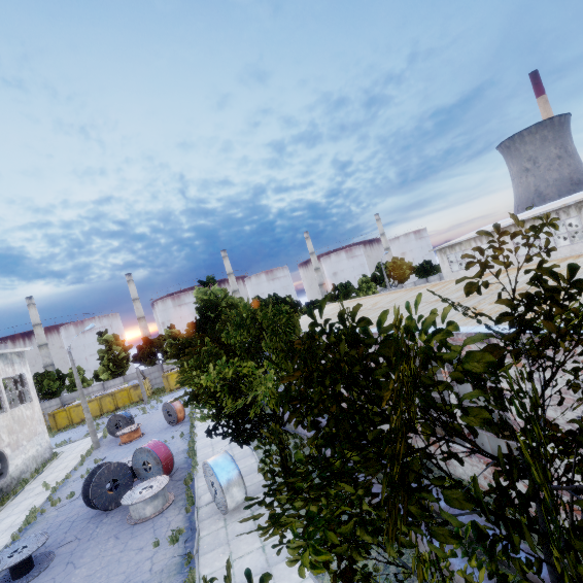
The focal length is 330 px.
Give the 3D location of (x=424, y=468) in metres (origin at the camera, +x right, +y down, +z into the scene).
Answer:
(1.08, 1.43, 2.66)

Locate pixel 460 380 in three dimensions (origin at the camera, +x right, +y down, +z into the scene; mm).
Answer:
(1360, 724, 2660)

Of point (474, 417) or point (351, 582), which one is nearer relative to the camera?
point (474, 417)

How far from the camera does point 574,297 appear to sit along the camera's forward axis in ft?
9.03

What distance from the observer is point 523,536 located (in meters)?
1.94

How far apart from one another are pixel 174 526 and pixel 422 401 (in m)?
13.9

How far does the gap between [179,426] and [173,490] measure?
11188 mm

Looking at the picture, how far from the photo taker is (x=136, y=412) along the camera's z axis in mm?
38123

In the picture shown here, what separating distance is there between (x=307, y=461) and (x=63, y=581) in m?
14.9

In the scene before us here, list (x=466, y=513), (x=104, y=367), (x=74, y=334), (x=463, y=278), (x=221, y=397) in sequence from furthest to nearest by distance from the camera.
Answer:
(x=74, y=334), (x=104, y=367), (x=221, y=397), (x=463, y=278), (x=466, y=513)

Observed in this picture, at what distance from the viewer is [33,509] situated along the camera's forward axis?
17732 millimetres

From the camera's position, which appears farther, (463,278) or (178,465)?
(178,465)

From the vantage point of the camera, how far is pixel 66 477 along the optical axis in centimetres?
2196

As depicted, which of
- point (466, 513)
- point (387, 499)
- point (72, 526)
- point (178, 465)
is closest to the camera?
point (387, 499)

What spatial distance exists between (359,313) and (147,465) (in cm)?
1389

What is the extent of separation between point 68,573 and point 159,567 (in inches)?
161

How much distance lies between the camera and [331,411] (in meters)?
2.82

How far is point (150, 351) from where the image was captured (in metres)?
54.8

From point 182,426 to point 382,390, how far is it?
27472 millimetres

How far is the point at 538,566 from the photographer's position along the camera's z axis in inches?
74.8

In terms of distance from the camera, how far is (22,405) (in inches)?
1059

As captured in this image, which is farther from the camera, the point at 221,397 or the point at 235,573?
the point at 235,573

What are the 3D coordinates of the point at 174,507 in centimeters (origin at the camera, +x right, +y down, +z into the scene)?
(-511, 946, 1416)
